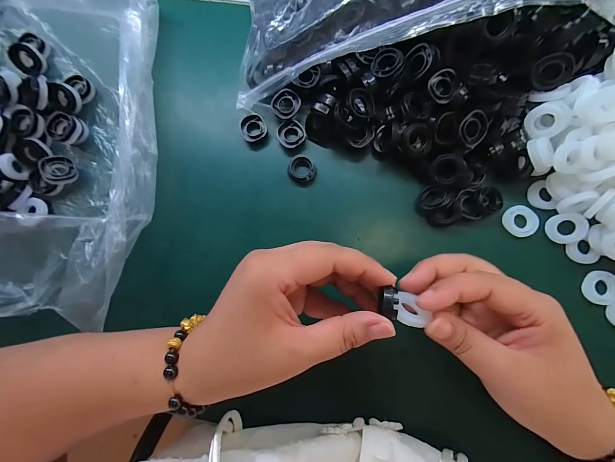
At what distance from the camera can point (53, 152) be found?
28.3cm

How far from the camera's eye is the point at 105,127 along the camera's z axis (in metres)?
0.287

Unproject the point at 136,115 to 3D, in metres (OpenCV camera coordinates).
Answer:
(-0.159, -0.107, 0.263)

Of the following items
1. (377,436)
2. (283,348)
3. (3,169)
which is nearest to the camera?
(283,348)

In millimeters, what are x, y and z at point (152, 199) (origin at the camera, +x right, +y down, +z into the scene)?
(-144, -29, 264)

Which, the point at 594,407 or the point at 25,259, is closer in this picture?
the point at 594,407

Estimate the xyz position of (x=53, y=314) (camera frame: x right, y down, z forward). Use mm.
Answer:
(-236, 78, 264)

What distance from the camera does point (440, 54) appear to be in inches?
8.81

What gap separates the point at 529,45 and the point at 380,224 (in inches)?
6.92

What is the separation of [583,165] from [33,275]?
0.483 meters

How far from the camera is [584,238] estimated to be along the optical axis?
235mm

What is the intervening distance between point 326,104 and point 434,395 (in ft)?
0.916

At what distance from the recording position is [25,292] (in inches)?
10.43

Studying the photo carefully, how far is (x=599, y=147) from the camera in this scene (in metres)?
0.210

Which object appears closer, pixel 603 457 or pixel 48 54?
pixel 603 457

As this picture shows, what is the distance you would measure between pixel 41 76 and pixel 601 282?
541mm

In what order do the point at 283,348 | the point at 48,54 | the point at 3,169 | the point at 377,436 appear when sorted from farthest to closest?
the point at 48,54 → the point at 3,169 → the point at 377,436 → the point at 283,348

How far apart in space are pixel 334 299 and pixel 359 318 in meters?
0.037

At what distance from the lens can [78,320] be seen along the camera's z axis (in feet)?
0.870

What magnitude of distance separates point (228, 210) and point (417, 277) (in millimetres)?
179

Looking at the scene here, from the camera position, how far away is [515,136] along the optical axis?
23.4cm

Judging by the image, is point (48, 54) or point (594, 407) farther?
point (48, 54)

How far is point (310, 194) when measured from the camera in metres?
0.266
